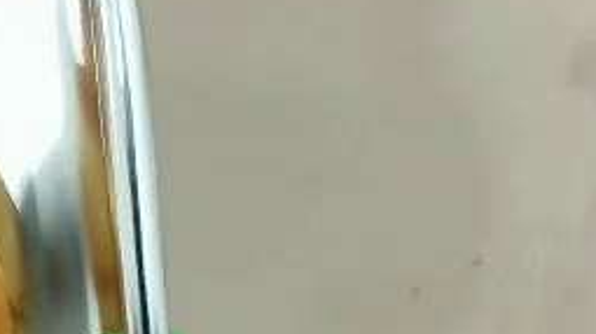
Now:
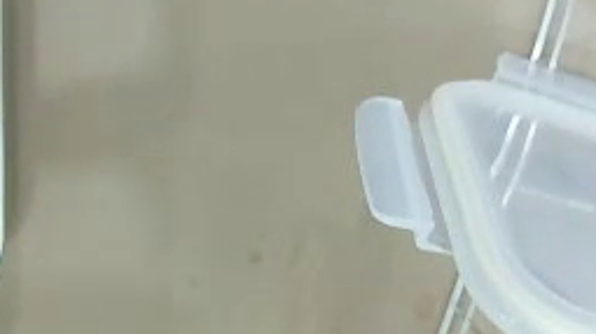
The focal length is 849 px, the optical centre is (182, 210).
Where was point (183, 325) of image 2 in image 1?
out of view
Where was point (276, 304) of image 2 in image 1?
[497, 310]
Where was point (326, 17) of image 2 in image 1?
[561, 7]
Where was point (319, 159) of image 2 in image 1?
[548, 160]
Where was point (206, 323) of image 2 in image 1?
[424, 333]
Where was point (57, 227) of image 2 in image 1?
[265, 246]
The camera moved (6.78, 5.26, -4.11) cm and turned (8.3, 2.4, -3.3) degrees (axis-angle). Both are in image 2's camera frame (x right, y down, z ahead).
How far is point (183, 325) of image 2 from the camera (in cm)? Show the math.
Match in image 1: out of view, so can't triangulate
Depth by eye ≈ 36.1 cm
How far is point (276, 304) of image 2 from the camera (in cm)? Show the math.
Match in image 1: (497, 310)
Lens distortion: too large to triangulate
Depth by eye ≈ 35.7 cm
